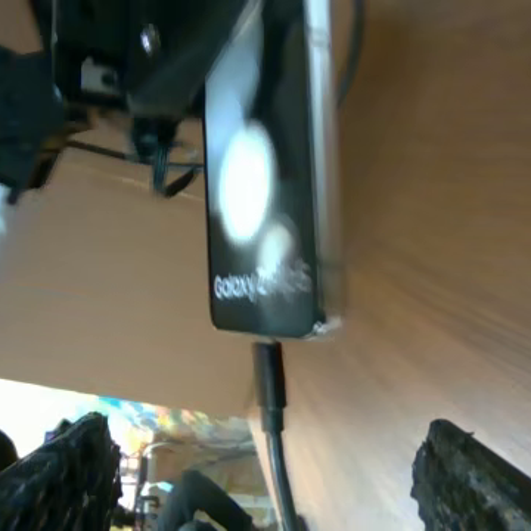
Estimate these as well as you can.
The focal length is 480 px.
Input: the depth at the phone? Round it.
Output: 0.13m
Input: Please give the horizontal and the vertical move that line up the jaws with the phone. Round it.
Output: Left 0.00m and up 0.05m
